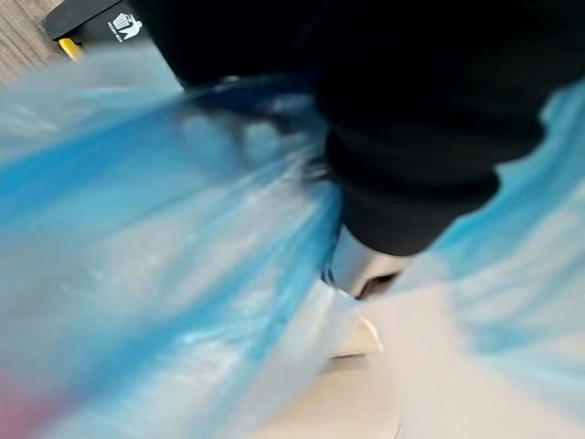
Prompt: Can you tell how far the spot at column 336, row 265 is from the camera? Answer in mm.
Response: 135

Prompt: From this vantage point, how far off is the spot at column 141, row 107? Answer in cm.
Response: 10.7

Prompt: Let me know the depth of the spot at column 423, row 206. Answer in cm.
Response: 8.7

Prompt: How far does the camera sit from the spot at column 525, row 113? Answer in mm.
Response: 64

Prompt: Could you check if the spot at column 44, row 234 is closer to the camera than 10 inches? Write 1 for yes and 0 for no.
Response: 1

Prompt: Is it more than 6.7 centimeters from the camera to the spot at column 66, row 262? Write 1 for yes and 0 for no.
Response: 1

